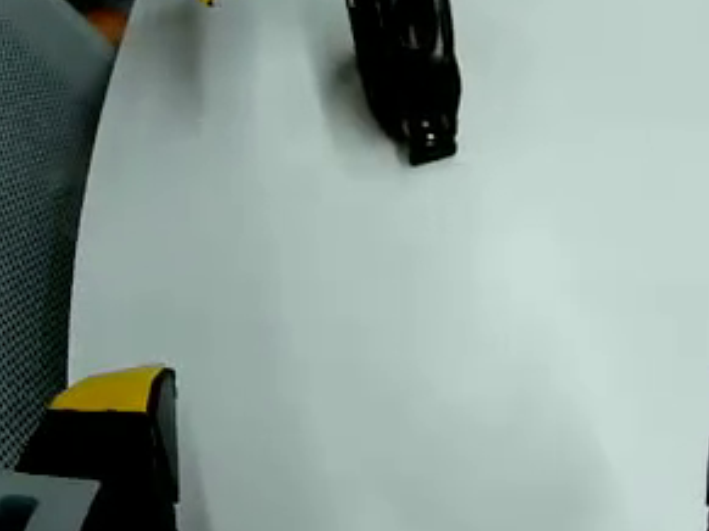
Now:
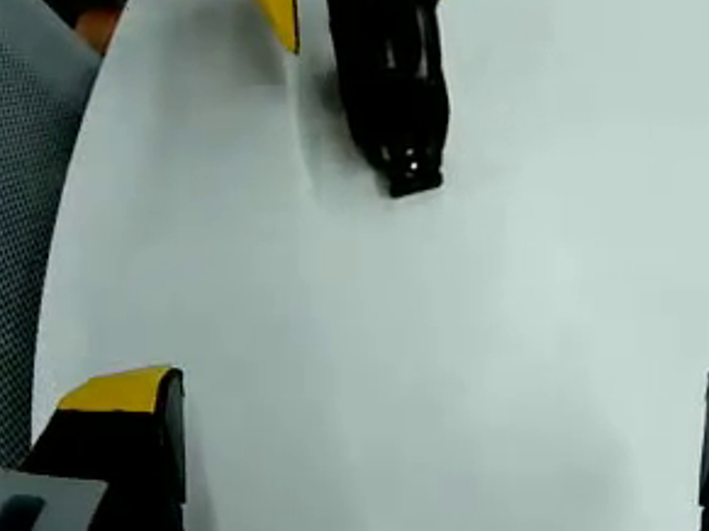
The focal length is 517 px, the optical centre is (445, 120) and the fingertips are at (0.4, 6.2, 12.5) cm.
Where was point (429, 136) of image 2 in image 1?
[444, 110]
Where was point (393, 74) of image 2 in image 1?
[413, 53]
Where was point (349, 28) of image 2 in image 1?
[370, 14]
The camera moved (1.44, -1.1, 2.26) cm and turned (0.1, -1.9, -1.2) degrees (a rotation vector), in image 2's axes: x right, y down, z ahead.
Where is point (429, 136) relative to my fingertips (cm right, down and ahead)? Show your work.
Same point in image 1: (444, 110)
Lens distortion: small
With the camera's turn undone = (444, 110) rotated by (-0.1, 1.9, 1.2) degrees = (461, 111)
Shift in x = 461 - 429 = 32 px
Pixels from centre = 461 - 445 = 16 px
Depth = (focal length · move right - pixels from centre · move ahead) / shift = (517 · 1.44 - 16 · 2.26) / 32 = (744.48 - 36.16) / 32 = 708.32 / 32 = 22.1 cm
Right of the camera = (x - centre x) · depth / focal length = (429 - 445) · 22.1 / 517 = -0.7 cm
Down from the camera = (y - centre y) · depth / focal length = (136 - 120) · 22.1 / 517 = 0.7 cm
From the fingertips = (right, down, depth) - fingertips = (-0.7, 0.7, 22.1) - (0.4, 6.2, 12.5) = (-1.1, -5.5, 9.6) cm
Between the fingers? no
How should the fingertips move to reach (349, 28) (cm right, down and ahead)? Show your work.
Same point in image 1: (370, 14)
Lens distortion: small
With the camera's turn undone = (370, 14) rotated by (-0.1, 1.9, 1.2) degrees = (390, 14)
Shift in x = 390 - 349 = 41 px
Pixels from centre = 390 - 445 = -55 px
Depth = (focal length · move right - pixels from centre · move ahead) / shift = (517 · 1.44 - (-55) · 2.26) / 41 = (744.48 - (-124.3)) / 41 = 868.78 / 41 = 21.2 cm
Right of the camera = (x - centre x) · depth / focal length = (349 - 445) · 21.2 / 517 = -3.9 cm
Down from the camera = (y - centre y) · depth / focal length = (28 - 120) · 21.2 / 517 = -3.8 cm
From the fingertips = (right, down, depth) - fingertips = (-3.9, -3.8, 21.2) - (0.4, 6.2, 12.5) = (-4.3, -10.0, 8.7) cm
Between the fingers? no
